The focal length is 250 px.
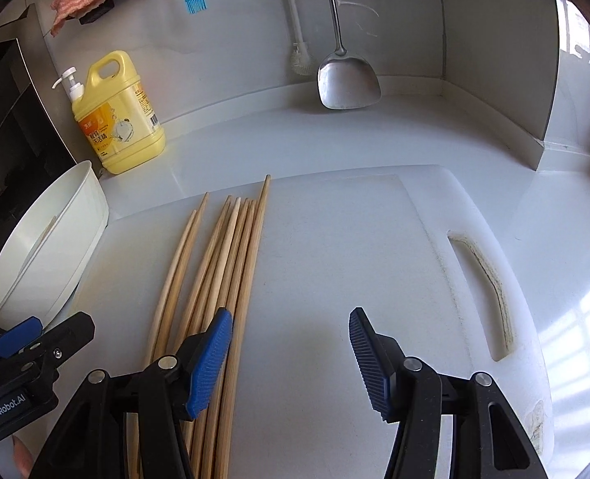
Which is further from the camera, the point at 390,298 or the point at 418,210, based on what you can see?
the point at 418,210

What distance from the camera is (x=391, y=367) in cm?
6.9

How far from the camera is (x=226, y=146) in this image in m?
0.333

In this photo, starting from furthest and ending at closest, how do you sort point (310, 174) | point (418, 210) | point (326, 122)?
point (326, 122) > point (310, 174) > point (418, 210)

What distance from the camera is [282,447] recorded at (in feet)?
0.307

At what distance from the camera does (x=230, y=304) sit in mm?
146

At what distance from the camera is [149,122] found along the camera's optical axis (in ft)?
1.123

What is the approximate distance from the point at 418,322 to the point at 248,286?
0.343ft

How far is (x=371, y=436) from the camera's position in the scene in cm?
9.1

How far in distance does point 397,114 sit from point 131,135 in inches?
16.90

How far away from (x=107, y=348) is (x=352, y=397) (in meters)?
0.181

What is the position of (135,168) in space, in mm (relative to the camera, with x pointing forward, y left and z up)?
(381, 289, 134)

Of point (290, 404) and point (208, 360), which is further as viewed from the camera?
point (290, 404)

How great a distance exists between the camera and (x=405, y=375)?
0.065 meters

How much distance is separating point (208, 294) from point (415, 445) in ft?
0.478

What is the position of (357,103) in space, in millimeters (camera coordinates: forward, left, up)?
(338, -96, 208)

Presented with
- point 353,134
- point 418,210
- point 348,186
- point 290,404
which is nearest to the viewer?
point 290,404

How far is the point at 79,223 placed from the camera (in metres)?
0.203

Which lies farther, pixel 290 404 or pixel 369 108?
pixel 369 108

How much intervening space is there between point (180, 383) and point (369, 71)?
0.414 m

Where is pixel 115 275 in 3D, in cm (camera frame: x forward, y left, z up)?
(19.3, 16.9, -3.1)

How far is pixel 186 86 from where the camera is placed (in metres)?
0.370

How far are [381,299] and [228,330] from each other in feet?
0.288
